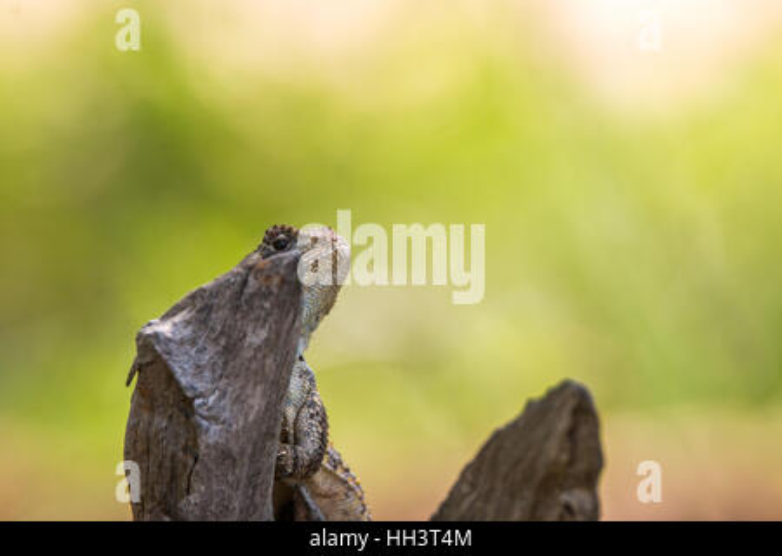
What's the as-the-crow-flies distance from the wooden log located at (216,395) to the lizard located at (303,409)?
2.8 inches.
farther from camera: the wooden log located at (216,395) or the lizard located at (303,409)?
The lizard.
